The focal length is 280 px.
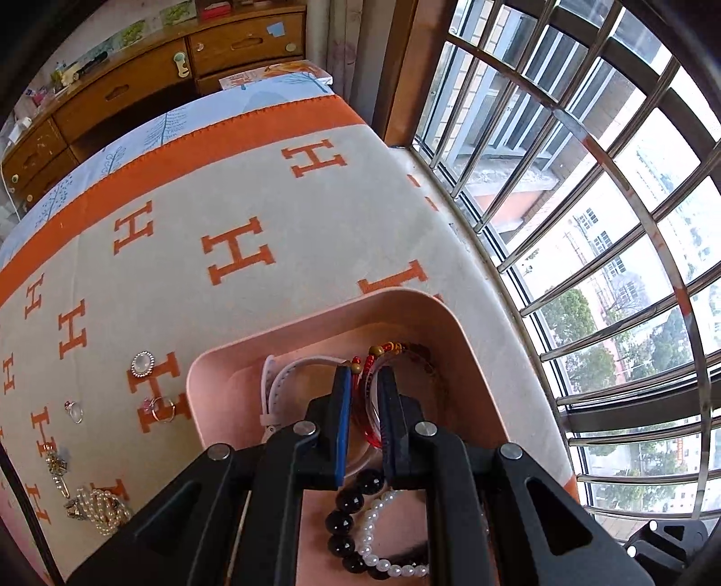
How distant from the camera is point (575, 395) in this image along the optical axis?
17.88 inches

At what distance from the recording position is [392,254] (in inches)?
7.44

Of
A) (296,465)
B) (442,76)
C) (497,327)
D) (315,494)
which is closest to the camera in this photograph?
(296,465)

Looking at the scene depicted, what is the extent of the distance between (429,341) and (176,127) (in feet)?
1.19

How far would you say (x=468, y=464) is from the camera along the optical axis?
0.200ft

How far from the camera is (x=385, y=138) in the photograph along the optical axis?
716mm

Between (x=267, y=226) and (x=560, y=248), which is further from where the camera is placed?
(x=560, y=248)

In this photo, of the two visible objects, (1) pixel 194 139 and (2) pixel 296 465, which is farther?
(1) pixel 194 139

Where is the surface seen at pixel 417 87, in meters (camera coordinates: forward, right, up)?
(0.555, 0.154, 0.581)

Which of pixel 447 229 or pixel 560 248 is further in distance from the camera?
pixel 560 248

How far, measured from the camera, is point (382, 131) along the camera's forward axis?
0.70m

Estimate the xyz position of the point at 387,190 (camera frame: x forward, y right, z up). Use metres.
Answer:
(0.211, 0.023, 0.094)

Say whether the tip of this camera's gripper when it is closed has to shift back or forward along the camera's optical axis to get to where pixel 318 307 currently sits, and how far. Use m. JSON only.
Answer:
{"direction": "forward", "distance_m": 0.039}

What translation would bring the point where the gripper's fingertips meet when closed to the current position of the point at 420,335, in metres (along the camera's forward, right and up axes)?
(0.021, 0.035, 0.018)

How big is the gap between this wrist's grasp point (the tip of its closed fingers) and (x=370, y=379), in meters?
0.006

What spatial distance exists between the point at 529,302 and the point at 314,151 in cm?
57.3

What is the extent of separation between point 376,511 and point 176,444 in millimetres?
125

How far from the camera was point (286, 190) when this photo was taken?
0.658 feet

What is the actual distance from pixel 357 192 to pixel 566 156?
1.74m

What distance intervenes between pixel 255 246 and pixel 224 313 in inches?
2.05

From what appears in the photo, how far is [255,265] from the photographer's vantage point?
17.5cm

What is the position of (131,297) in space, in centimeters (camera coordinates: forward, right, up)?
(15.6, -17.0, 0.6)

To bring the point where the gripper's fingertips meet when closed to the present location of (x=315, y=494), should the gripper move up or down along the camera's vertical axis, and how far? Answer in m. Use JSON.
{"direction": "down", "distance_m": 0.069}

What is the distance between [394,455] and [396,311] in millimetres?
84

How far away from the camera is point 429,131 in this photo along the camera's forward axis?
2.265 feet

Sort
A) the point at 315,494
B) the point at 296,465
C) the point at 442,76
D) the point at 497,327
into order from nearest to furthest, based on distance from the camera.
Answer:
the point at 296,465 < the point at 315,494 < the point at 497,327 < the point at 442,76

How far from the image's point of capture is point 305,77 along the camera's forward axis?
289 millimetres
